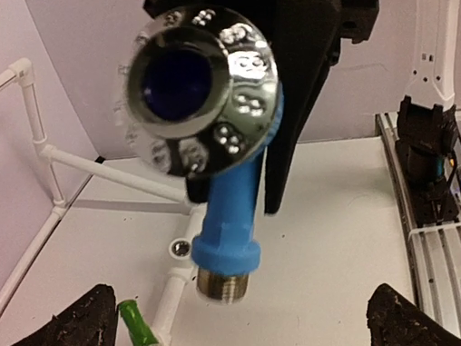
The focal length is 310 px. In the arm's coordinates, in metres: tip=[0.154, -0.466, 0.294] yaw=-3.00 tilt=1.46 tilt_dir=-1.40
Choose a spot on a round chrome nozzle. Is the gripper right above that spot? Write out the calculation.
Round chrome nozzle: at (201, 90)
Going straight down, the gripper lands at: (246, 302)
Gap right in the image ~ 0.008 m (measured parallel to the ground, though from here the point appears left of the landing spot)
Gap up in the image ~ 0.003 m
Image right, in the arm's axes = (cos(yaw), sin(yaw)) = (cos(-3.00), sin(-3.00)) = (-0.990, -0.141)
Image up, in the arm's axes = (-sin(yaw), cos(yaw)) = (0.141, -0.990)
Move = gap right * image right + gap up * image up = 0.008 * (-0.990, -0.141) + 0.003 * (0.141, -0.990) = (-0.007, -0.004) m
Target = tip + move = (0.154, -0.466) + (-0.007, -0.004) = (0.147, -0.470) m
Distance to move = sqrt((-0.007)**2 + (-0.004)**2) = 0.008 m
Lined up (within 0.02 m)? 0.008 < 0.02, so yes
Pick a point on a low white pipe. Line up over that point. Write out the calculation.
Low white pipe: at (177, 283)
Going straight down, the gripper lands at: (246, 302)
Gap right in the image ~ -0.161 m
Gap up in the image ~ 0.186 m
Image right, in the arm's axes = (cos(yaw), sin(yaw)) = (cos(-3.00), sin(-3.00)) = (-0.990, -0.141)
Image up, in the arm's axes = (-sin(yaw), cos(yaw)) = (0.141, -0.990)
Move = gap right * image right + gap up * image up = -0.161 * (-0.990, -0.141) + 0.186 * (0.141, -0.990) = (0.186, -0.161) m
Target = tip + move = (0.154, -0.466) + (0.186, -0.161) = (0.340, -0.627) m
Distance to move = sqrt(0.186**2 + (-0.161)**2) = 0.246 m
Lined up before the move (within 0.02 m)? 0.246 >= 0.02, so no
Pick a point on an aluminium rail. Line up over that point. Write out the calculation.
Aluminium rail: at (453, 252)
Going straight down, the gripper lands at: (246, 302)
Gap right in the image ~ 0.223 m
Gap up in the image ~ 0.159 m
Image right, in the arm's axes = (cos(yaw), sin(yaw)) = (cos(-3.00), sin(-3.00)) = (-0.990, -0.141)
Image up, in the arm's axes = (-sin(yaw), cos(yaw)) = (0.141, -0.990)
Move = gap right * image right + gap up * image up = 0.223 * (-0.990, -0.141) + 0.159 * (0.141, -0.990) = (-0.198, -0.189) m
Target = tip + move = (0.154, -0.466) + (-0.198, -0.189) = (-0.044, -0.655) m
Distance to move = sqrt((-0.198)**2 + (-0.189)**2) = 0.274 m
Lined up before the move (within 0.02 m)? 0.274 >= 0.02, so no
